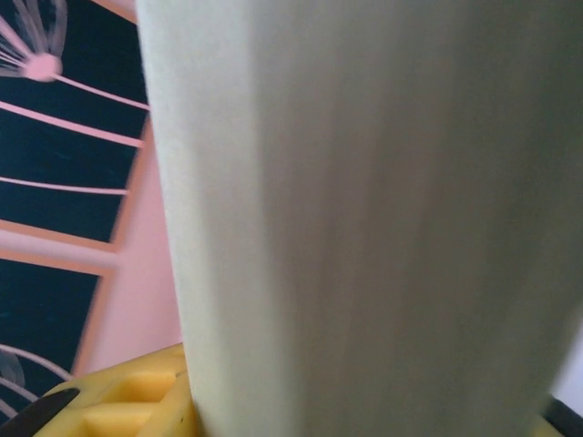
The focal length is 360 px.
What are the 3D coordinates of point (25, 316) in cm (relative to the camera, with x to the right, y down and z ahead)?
(-31.5, 11.4, 42.6)

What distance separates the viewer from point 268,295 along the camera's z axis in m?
0.056

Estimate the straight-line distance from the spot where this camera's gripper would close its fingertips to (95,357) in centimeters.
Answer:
46.9

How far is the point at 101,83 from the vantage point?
1.580ft

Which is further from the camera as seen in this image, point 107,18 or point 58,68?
point 107,18

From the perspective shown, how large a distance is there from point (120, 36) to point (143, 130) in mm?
132

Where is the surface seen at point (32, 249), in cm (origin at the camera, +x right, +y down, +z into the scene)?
(-31.2, 3.6, 43.2)

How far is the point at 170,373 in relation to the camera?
70 mm

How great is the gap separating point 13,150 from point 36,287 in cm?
16.6

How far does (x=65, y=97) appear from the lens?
45.8 cm

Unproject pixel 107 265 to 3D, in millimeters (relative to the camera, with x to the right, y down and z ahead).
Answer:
(-241, 59, 475)

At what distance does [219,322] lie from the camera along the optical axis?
5.6 centimetres

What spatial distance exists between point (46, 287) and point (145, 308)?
0.397 feet

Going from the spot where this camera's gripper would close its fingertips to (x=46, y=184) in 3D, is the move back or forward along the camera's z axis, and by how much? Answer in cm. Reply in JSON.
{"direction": "forward", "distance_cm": 34.9}

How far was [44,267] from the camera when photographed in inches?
17.23

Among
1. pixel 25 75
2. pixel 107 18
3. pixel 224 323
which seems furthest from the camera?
pixel 107 18

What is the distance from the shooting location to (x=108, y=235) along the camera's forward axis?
1.565 ft

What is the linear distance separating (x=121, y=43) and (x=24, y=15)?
10.9 cm

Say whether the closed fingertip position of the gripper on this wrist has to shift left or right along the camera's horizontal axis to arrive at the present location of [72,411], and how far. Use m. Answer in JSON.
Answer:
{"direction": "left", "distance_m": 0.037}

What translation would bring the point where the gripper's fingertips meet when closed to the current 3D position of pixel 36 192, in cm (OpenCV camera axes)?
(-31.1, -6.9, 34.3)

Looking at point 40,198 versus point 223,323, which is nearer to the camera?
point 223,323

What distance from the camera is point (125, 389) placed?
0.067 meters

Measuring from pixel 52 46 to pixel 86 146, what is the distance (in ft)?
0.423

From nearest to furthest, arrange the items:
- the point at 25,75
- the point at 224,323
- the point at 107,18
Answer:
the point at 224,323 < the point at 25,75 < the point at 107,18

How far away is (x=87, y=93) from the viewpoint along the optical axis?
0.472m

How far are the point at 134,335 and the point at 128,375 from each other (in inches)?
18.59

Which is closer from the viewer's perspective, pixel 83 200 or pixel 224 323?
pixel 224 323
